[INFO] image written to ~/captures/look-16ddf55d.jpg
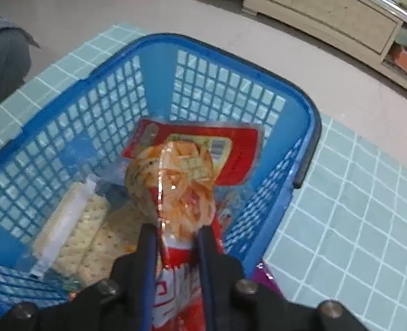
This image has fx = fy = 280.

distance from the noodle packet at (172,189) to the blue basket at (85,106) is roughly 13.0 centimetres
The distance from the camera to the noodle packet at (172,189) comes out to 13.1 centimetres.
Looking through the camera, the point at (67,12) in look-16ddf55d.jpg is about 128.8 centimetres away.
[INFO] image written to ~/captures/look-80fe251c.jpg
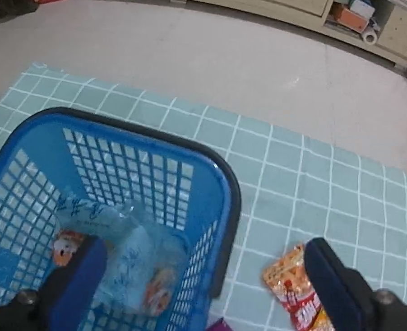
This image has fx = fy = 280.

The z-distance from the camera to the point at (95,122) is 17.5 centimetres.
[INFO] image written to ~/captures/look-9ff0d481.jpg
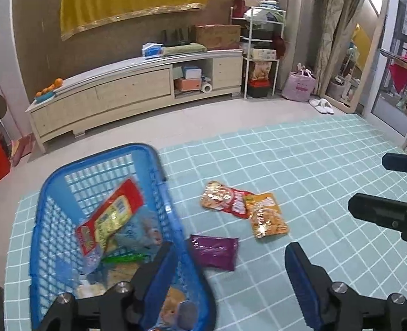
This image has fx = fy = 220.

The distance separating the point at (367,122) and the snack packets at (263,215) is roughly 63.8 centimetres.
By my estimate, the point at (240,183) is 39.7 centimetres from the camera.
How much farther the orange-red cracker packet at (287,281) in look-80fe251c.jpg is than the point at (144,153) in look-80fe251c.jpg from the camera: 4.5 centimetres.
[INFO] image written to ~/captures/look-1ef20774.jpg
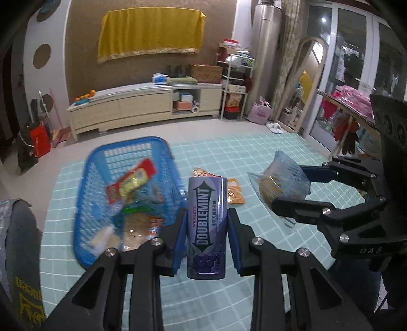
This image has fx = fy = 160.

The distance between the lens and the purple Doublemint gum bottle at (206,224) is 10.7 centimetres.
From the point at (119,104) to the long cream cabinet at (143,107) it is 24.4 centimetres.
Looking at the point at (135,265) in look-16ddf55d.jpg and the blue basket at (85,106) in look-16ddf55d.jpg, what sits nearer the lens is the point at (135,265) in look-16ddf55d.jpg.
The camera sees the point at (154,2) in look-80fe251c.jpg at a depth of 127.4 centimetres.
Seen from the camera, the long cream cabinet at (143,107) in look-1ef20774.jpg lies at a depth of 135.5 centimetres.
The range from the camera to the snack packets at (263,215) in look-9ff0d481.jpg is 32.9 centimetres.
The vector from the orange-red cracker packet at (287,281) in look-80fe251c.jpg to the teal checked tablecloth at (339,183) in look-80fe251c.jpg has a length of 14.0 centimetres.
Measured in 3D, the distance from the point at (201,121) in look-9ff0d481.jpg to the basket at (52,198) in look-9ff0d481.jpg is 124.8 centimetres.
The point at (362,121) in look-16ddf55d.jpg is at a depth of 104.1 centimetres.
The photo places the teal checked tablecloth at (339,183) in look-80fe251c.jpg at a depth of 30.7 centimetres.
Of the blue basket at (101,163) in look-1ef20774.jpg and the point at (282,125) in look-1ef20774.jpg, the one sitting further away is the point at (282,125) in look-1ef20774.jpg.
